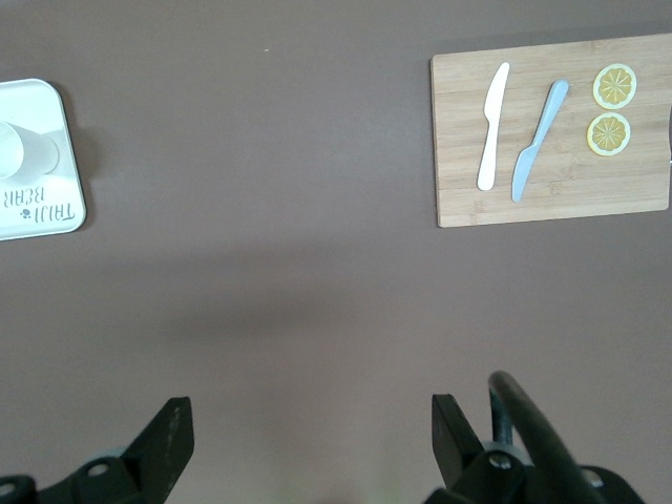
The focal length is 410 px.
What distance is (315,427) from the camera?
0.66 m

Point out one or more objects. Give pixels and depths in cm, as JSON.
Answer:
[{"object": "tray", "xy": [46, 210], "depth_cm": 60.6}]

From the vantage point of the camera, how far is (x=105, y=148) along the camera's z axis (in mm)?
594

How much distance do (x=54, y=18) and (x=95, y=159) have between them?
197 mm

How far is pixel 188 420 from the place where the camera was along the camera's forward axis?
0.15m

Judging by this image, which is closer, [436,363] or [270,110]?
[270,110]

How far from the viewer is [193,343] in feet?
2.09

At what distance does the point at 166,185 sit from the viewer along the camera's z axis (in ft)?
1.97

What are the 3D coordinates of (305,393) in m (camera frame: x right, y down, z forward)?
(-0.053, 0.222, 0.646)

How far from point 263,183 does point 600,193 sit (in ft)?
1.60

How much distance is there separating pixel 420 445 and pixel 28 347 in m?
0.65

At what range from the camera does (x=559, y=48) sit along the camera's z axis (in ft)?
1.79

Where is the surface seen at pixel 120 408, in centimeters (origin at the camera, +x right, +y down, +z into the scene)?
(-35.6, 25.4, 65.7)

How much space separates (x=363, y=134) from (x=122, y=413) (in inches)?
23.08

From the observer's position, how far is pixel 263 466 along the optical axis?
668 mm

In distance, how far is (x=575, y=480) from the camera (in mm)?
83

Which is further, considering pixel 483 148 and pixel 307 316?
pixel 307 316
